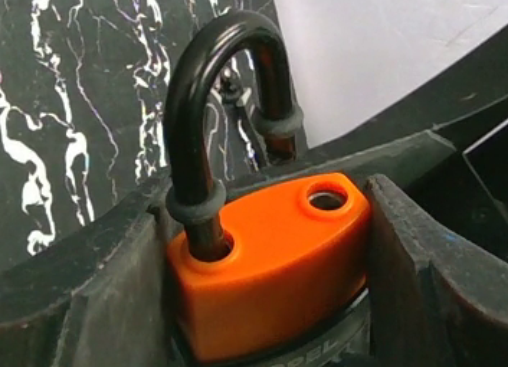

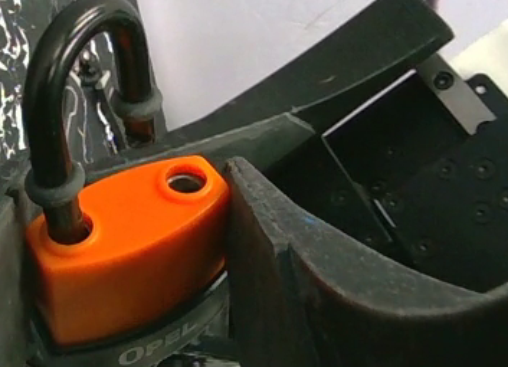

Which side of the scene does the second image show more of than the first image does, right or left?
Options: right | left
right

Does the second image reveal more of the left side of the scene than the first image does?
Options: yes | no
no

